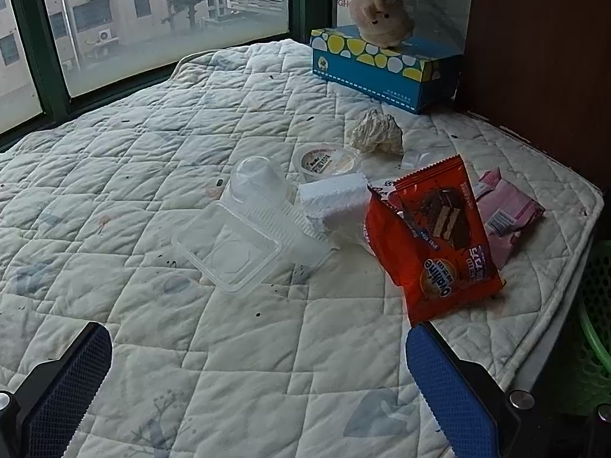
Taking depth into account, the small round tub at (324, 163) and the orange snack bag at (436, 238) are 159 millimetres apart.
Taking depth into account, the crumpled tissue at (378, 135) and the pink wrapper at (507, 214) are 172 millimetres apart.
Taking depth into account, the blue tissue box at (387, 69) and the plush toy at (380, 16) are 89 millimetres apart.
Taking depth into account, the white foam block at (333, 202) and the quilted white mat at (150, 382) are 202 millimetres apart.
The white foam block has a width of 59 millimetres.
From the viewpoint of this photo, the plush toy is 425 millimetres away.
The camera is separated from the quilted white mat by 238 millimetres.
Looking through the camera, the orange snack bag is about 257 millimetres away.
